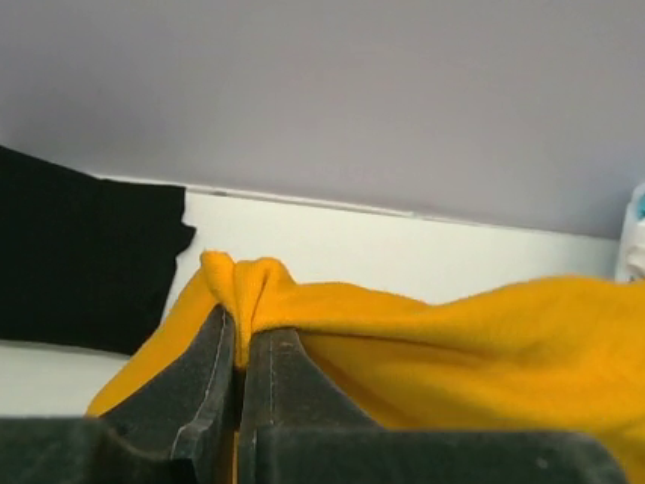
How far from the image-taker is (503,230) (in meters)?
0.84

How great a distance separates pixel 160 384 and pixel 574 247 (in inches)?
33.73

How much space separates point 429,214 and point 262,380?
0.76 meters

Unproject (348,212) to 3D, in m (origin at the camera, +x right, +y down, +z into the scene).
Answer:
(0.033, -0.040, 0.799)

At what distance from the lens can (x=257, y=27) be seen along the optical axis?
57.8cm

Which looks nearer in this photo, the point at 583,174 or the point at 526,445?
the point at 526,445

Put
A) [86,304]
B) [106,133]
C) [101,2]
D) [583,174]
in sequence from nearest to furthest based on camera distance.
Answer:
[101,2], [86,304], [106,133], [583,174]

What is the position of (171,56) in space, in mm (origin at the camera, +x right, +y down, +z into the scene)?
(-156, -191, 600)

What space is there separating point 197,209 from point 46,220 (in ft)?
0.59

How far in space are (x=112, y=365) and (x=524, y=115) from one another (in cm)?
53.3

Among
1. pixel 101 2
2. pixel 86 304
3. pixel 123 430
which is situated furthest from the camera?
pixel 86 304

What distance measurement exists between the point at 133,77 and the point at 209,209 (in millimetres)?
194

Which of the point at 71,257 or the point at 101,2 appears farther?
the point at 71,257

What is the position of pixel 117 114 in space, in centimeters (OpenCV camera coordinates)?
(-23.4, -14.5, 65.7)

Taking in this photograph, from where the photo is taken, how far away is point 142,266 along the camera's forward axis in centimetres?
64.9

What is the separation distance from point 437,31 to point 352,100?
117 mm

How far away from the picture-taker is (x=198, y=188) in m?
0.76

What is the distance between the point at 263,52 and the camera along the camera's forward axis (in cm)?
60.2

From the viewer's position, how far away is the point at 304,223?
2.527ft

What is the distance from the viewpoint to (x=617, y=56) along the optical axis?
0.64 metres

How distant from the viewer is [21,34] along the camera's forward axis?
564mm

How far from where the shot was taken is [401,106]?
673mm
